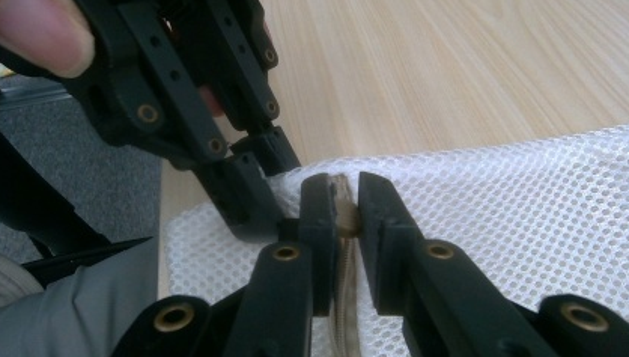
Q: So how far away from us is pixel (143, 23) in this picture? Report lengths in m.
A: 0.102
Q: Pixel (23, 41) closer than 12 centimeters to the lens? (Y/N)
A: Y.
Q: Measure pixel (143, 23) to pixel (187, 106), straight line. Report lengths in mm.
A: 28
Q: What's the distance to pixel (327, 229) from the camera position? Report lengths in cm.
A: 7.2
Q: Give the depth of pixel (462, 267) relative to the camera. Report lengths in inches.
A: 2.4
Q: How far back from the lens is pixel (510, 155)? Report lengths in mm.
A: 170
